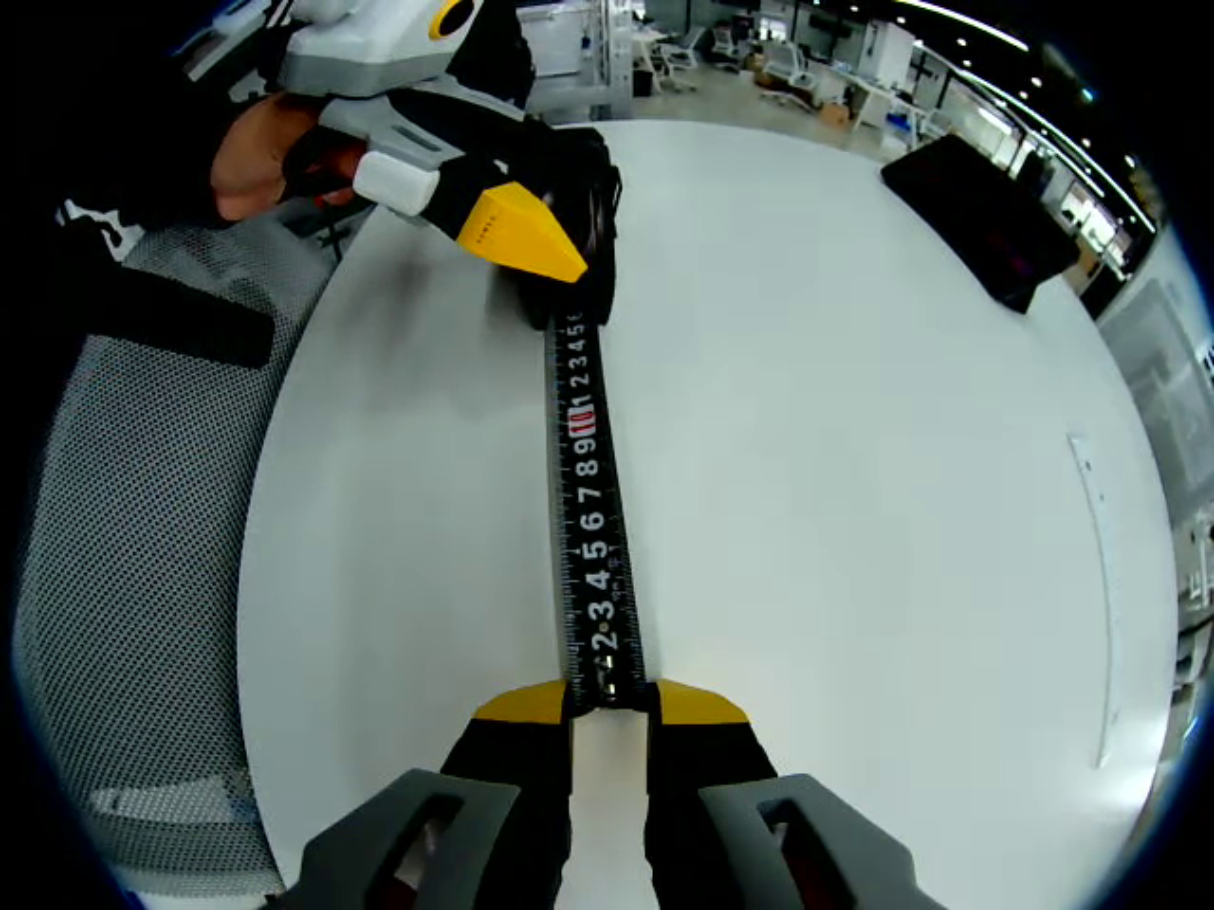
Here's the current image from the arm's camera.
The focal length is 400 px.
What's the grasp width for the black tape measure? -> 0.9 inches.
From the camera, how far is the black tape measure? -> 4.4 inches.
